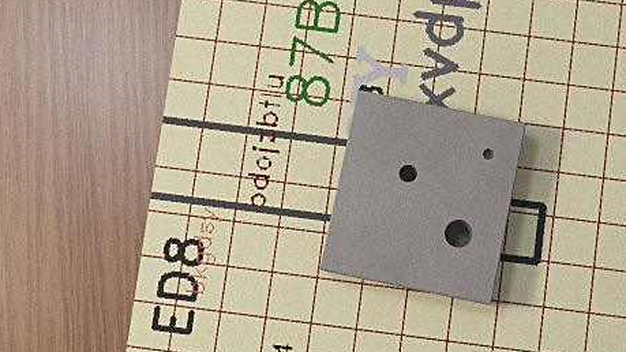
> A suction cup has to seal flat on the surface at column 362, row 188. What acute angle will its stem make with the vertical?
about 0 degrees
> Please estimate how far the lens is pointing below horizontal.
about 80 degrees
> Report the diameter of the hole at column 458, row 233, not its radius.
about 1 centimeter
